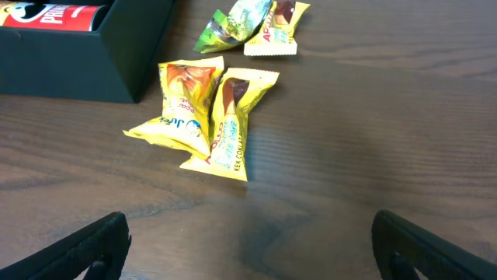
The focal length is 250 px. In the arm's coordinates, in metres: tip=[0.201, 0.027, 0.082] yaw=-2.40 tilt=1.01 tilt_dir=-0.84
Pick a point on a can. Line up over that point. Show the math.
Can: pixel (54, 16)
Going straight down, the gripper lands at: (242, 264)
Error right in the picture ≈ -0.148 m
Error up in the picture ≈ 0.158 m
Picture right, in the arm's axes = (cos(yaw), sin(yaw)) = (cos(-2.40), sin(-2.40)) = (-0.737, -0.675)
Picture up, in the arm's axes = (-sin(yaw), cos(yaw)) = (0.675, -0.737)
Move = error right * picture right + error up * picture up = -0.148 * (-0.737, -0.675) + 0.158 * (0.675, -0.737) = (0.216, -0.017) m
New position = tip + move = (0.201, 0.027) + (0.216, -0.017) = (0.417, 0.010) m
Distance to move = sqrt(0.216^2 + (-0.017)^2) = 0.217 m
Lined up before the move (within 0.02 m)? 0.217 >= 0.02, so no
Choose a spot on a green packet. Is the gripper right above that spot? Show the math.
Green packet: pixel (228, 30)
Going straight down, the gripper lands at: (242, 264)
Error right in the picture ≈ -0.019 m
Error up in the picture ≈ 0.211 m
Picture right, in the arm's axes = (cos(yaw), sin(yaw)) = (cos(-2.40), sin(-2.40)) = (-0.737, -0.675)
Picture up, in the arm's axes = (-sin(yaw), cos(yaw)) = (0.675, -0.737)
Move = error right * picture right + error up * picture up = -0.019 * (-0.737, -0.675) + 0.211 * (0.675, -0.737) = (0.156, -0.143) m
New position = tip + move = (0.201, 0.027) + (0.156, -0.143) = (0.357, -0.116) m
Distance to move = sqrt(0.156^2 + (-0.143)^2) = 0.212 m
Lined up (within 0.02 m)? 0.212 >= 0.02, so no
